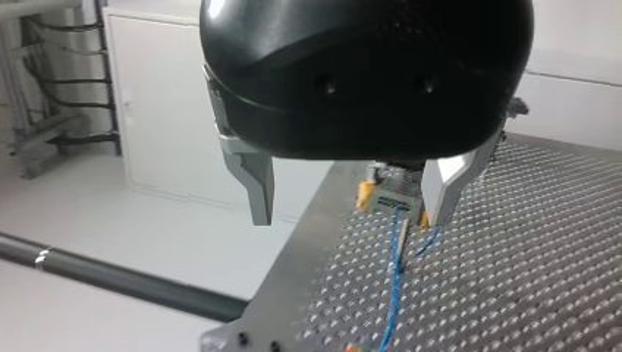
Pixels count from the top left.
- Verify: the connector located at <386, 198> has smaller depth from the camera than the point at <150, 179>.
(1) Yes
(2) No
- 1
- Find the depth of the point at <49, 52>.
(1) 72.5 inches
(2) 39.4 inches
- 1
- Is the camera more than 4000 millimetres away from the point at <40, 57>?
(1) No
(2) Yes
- 1
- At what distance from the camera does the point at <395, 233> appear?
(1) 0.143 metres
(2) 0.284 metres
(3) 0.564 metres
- 3
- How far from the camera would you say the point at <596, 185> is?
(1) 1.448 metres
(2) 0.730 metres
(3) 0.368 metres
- 2
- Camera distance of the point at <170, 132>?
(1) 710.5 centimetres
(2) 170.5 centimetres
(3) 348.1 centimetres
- 2
